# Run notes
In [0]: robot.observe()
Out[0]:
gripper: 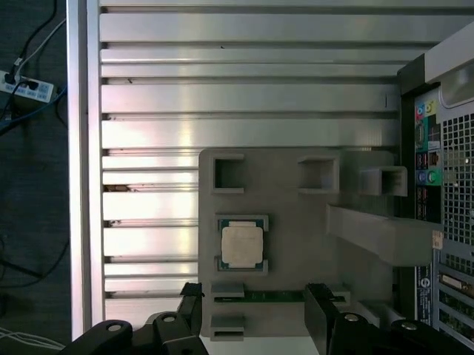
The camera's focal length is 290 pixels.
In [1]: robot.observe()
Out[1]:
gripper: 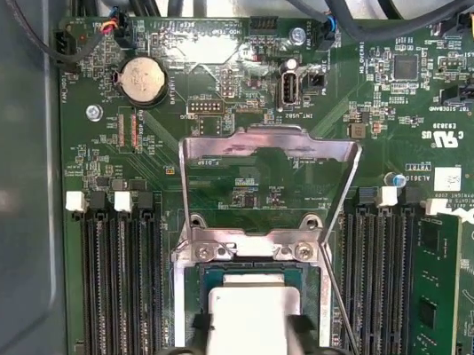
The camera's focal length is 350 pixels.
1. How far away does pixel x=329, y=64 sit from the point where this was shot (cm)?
17.0 cm
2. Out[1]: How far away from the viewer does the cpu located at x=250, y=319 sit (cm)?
15.9 cm
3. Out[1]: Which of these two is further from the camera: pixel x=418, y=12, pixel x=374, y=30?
pixel x=418, y=12
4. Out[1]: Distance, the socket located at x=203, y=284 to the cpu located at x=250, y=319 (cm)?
2.7 cm
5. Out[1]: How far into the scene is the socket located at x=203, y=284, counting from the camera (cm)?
16.4 cm
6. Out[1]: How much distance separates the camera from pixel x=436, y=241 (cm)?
15.1 cm
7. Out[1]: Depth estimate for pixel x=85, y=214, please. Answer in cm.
15.5 cm
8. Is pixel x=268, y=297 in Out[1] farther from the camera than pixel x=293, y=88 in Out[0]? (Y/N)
N
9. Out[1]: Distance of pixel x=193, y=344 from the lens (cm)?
11.5 cm
